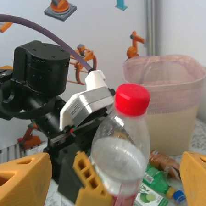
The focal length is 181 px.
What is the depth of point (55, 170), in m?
0.22
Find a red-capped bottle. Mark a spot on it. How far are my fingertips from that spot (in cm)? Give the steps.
Where the fingertips would meet: pixel (115, 161), depth ≈ 9.4 cm
Red-capped bottle: pixel (119, 146), depth ≈ 17.5 cm
Forward = object depth − fingertip depth = 17.5 − 9.4 = 8.1 cm
Right of the fingertips ≈ 0.4 cm
Down from the fingertips ≈ 1.5 cm
Straight-line distance = √(forward² + right² + down²) = √(8.1² + 0.4² + 1.5²) = 8.2 cm
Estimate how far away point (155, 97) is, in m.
0.51
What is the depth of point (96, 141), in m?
0.19
